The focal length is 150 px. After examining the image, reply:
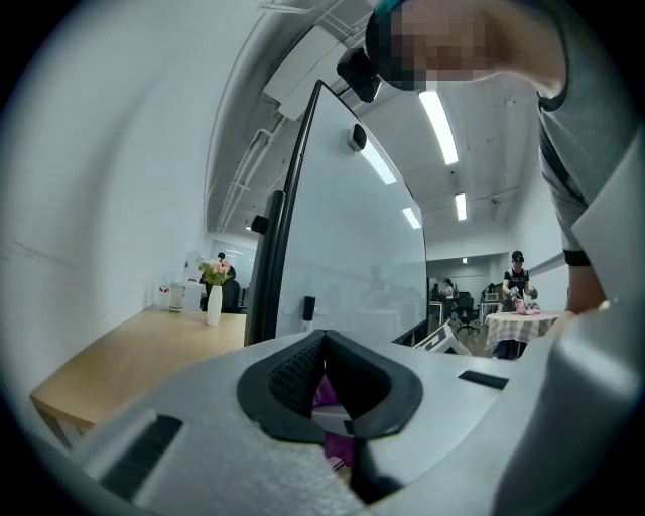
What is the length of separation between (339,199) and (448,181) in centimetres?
386.3

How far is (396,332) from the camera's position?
539 millimetres

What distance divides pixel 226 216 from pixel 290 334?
4.159m

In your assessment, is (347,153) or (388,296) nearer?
(347,153)

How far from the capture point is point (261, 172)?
3.256 metres

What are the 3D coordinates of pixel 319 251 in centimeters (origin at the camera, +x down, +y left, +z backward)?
(-0.5, 0.7, -29.1)

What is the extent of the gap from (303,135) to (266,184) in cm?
399.2

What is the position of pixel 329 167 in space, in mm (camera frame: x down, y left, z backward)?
(-208, -14, -338)

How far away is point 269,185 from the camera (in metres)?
3.706

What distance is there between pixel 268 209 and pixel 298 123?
109.08 inches

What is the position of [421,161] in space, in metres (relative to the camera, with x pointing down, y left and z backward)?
(-1.789, -1.896, -2.375)

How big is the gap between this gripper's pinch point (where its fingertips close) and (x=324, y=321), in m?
0.188

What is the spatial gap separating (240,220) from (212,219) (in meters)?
0.746

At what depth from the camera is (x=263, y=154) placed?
1.919 m

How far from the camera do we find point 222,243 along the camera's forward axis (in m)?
3.466

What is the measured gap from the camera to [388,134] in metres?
2.010

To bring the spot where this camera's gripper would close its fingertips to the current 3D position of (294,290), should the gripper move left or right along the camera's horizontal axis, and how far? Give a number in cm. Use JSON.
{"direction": "left", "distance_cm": 5.4}

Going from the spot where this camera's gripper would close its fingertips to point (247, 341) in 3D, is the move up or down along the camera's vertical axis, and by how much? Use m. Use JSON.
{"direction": "down", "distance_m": 0.065}

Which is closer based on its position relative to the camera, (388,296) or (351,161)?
(351,161)

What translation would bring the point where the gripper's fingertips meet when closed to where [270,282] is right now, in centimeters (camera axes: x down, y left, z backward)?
(-1.4, 8.2, -9.5)

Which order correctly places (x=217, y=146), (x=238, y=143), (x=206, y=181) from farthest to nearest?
1. (x=238, y=143)
2. (x=206, y=181)
3. (x=217, y=146)

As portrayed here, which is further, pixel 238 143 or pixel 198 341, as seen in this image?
pixel 238 143

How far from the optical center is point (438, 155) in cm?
210.2

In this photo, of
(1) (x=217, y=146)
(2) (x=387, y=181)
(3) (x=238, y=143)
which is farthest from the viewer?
(3) (x=238, y=143)

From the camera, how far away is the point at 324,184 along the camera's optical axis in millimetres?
318

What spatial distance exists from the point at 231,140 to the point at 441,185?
173.85 inches

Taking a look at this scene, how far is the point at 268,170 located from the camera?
10.674ft
